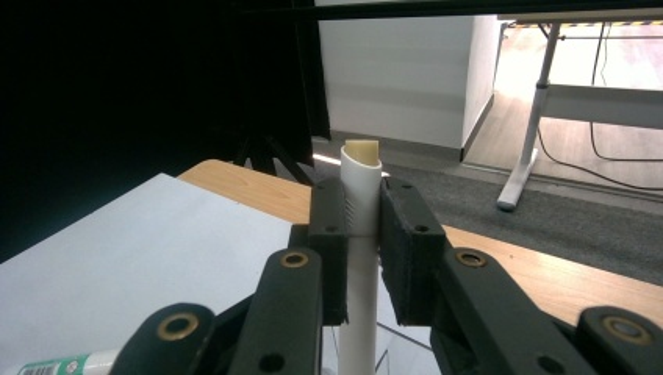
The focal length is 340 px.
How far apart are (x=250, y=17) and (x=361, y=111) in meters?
0.786

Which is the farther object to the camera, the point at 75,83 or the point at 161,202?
the point at 75,83

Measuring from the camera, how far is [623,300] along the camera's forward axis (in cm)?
31.4

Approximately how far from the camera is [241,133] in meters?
1.449

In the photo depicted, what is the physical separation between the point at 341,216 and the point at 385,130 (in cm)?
175.4

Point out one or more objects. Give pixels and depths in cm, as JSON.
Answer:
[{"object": "upright white tube", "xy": [361, 258], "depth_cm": 10.5}]

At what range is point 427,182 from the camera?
5.184ft

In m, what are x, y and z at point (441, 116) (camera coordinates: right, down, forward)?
(0.517, -0.328, 1.582)

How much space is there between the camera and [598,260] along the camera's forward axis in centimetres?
110.6

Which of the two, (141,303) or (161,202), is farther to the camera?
(161,202)

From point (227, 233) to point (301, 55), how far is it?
937mm

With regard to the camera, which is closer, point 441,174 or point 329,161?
point 441,174

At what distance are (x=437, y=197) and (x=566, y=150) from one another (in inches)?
28.49

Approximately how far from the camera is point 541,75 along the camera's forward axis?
4.358 ft

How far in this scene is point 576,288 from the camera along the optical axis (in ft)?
1.081

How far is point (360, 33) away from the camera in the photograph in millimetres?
1555

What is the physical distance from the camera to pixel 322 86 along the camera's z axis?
1.811 m

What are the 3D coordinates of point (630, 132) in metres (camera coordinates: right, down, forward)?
(1.520, -0.278, 1.708)
